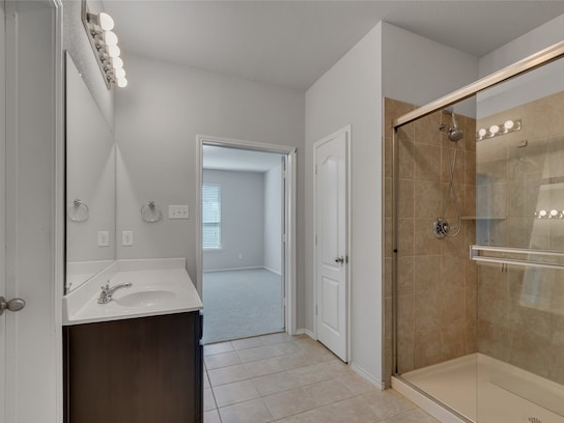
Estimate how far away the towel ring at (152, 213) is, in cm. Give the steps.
Opposite edges: (140, 212), (161, 212)
True size: about 18.6 cm
Size in the image = 161 - 140 = 21 px
Focal length: about 310 px
Depth = focal length * true size / size in the image = 310 * 18.6 / 21 = 274.6 cm
